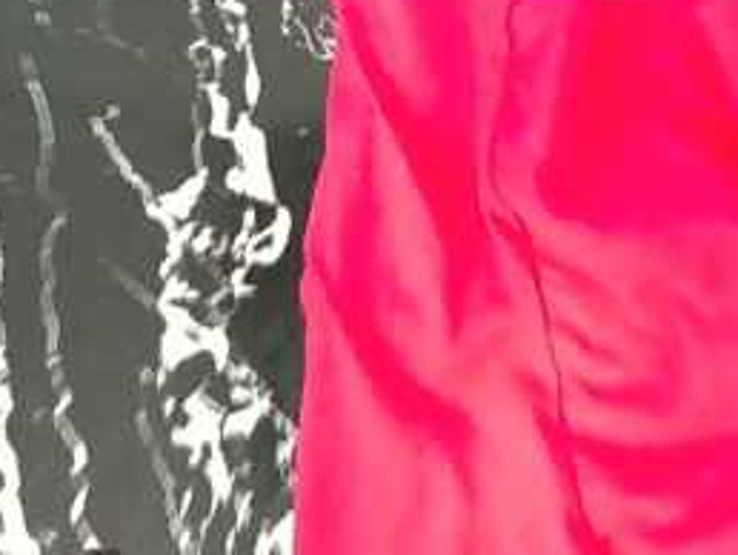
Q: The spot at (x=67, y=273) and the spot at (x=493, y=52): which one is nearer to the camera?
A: Should be the spot at (x=493, y=52).
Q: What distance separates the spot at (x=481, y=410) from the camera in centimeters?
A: It's roughly 35.5cm from the lens.
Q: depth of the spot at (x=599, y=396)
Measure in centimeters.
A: 34.1cm or so.
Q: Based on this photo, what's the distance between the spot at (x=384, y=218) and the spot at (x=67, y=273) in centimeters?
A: Around 14.7cm.
